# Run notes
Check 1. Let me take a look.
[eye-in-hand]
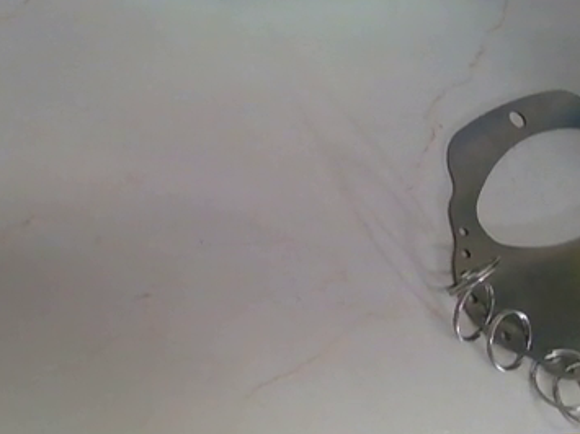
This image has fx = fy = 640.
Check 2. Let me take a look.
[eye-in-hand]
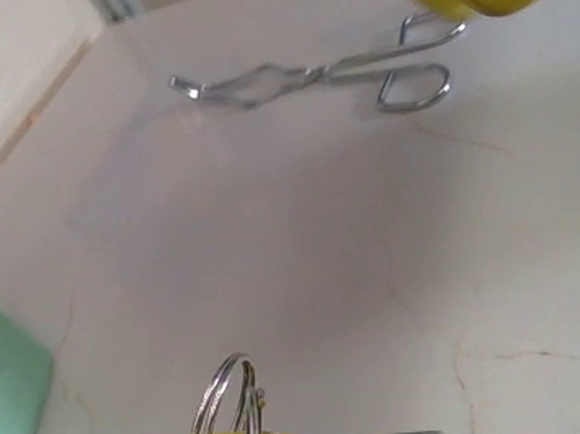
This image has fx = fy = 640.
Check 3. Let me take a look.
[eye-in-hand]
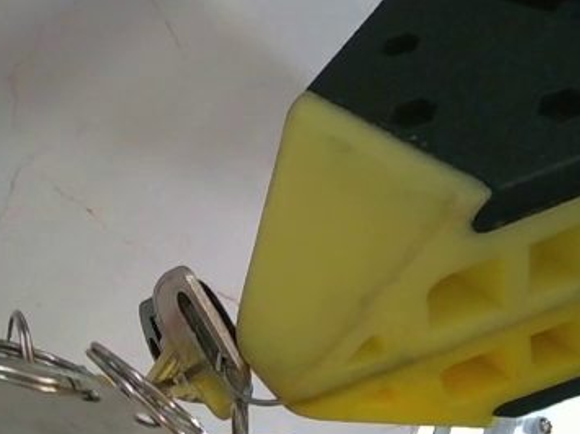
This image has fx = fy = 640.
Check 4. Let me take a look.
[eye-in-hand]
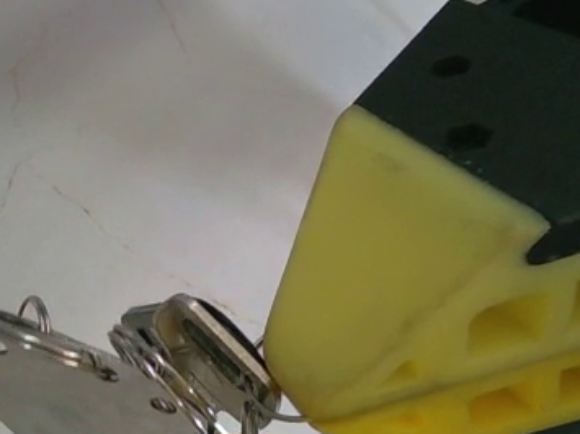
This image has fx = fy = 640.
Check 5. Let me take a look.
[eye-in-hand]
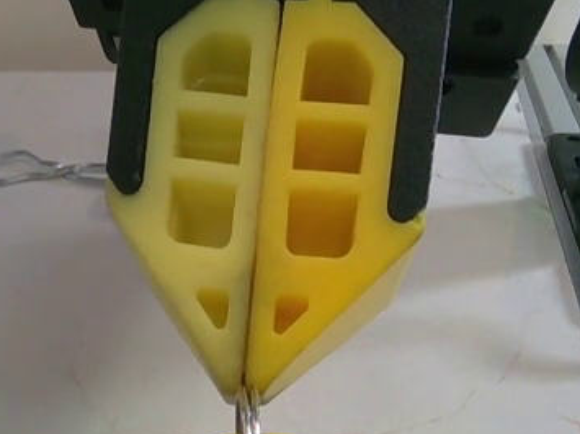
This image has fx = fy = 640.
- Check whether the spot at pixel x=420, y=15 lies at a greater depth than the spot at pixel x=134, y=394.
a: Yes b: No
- b
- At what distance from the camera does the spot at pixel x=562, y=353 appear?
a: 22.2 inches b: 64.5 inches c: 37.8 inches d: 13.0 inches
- d
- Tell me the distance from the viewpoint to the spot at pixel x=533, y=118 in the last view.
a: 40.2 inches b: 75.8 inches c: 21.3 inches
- c
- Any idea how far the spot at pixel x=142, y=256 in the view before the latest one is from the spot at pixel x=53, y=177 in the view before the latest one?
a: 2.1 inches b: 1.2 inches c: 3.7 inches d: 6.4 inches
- a
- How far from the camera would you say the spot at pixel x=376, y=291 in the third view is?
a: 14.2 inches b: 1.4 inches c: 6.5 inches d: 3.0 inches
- d
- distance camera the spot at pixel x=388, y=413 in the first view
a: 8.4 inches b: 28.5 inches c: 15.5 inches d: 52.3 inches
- a
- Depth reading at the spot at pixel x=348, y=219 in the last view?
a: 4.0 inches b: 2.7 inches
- a
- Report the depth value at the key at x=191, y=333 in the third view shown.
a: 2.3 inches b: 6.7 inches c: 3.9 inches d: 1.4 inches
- c
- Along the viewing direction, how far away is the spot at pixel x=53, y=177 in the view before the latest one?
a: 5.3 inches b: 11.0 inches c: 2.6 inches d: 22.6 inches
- b
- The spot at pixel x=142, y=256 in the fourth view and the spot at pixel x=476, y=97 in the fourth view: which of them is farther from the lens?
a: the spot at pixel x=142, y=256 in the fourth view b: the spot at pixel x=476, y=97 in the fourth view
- a
